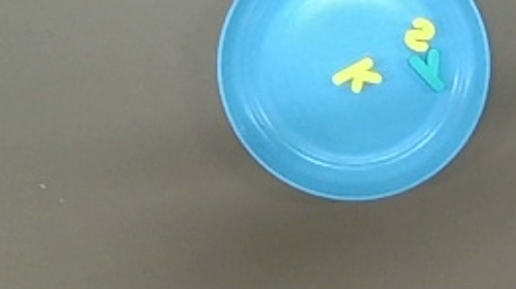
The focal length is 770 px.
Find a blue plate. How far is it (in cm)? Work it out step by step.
Position in the image: (352, 48)
Edges: (218, 66), (489, 66)
Span in the image = 489 - 218 = 271 px
Real span ≈ 19.7 cm
Distance from the camera = focal length × real span / span in the image = 770 × 19.7 / 271 = 56.0 cm
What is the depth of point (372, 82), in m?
0.572
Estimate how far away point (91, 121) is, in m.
0.585
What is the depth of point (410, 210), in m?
0.591
